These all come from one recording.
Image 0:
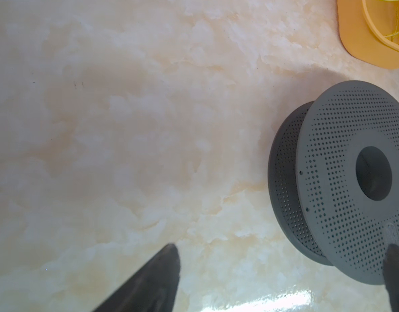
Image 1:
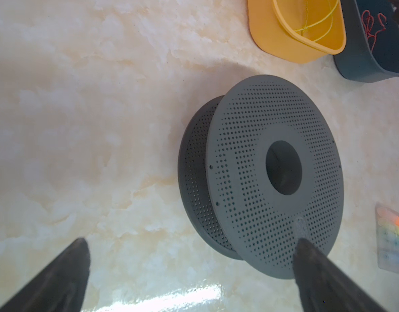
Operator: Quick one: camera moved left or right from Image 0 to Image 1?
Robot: Right
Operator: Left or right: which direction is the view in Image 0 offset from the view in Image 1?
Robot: Left
